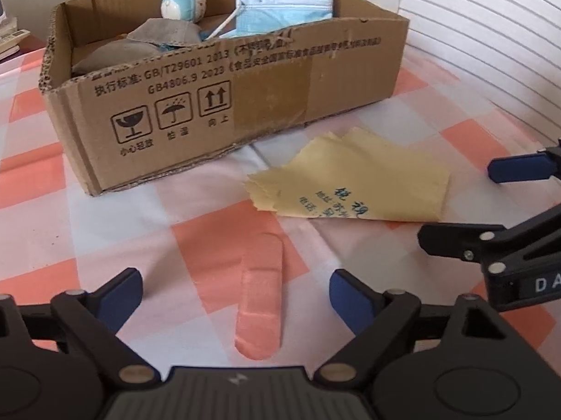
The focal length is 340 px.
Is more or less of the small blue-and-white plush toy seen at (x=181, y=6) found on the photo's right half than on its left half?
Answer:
less
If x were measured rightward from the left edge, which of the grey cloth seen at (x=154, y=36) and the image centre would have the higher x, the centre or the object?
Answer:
the centre
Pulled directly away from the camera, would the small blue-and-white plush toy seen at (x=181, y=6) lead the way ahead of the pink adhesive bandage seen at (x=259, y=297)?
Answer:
yes
